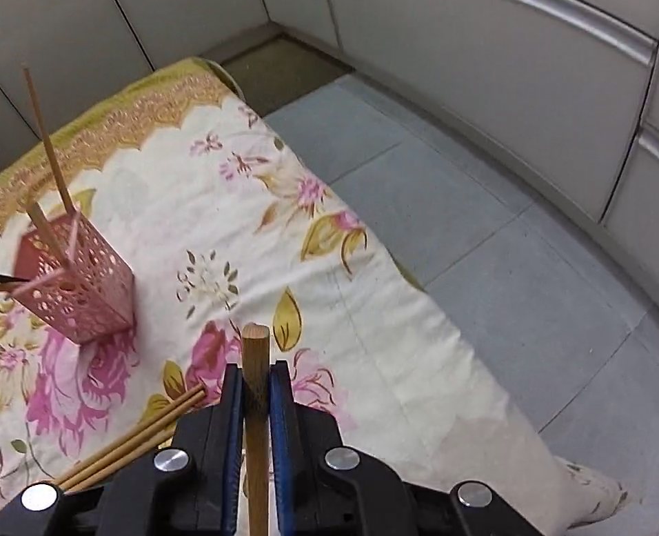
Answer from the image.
<question>What's the additional depth of the spot at pixel 127,46 compared with the spot at pixel 370,377?
(a) 27 in
(b) 15 in</question>
<answer>a</answer>
<question>How far is the spot at pixel 47,471 from me, looking through this camera?
(a) 8 in
(b) 16 in
(c) 22 in
(d) 11 in</question>
<answer>d</answer>
<question>Can you see whether the spot at pixel 461,58 or the spot at pixel 383,372 is farther from the camera?
(a) the spot at pixel 461,58
(b) the spot at pixel 383,372</question>
<answer>a</answer>
<question>What's the distance between the spot at pixel 383,372 and the spot at pixel 580,126?
(a) 19 in
(b) 13 in</question>
<answer>a</answer>
<question>What distance is there between the spot at pixel 370,377 and the spot at pixel 47,471?
(a) 11 in
(b) 43 in
(c) 22 in</question>
<answer>a</answer>
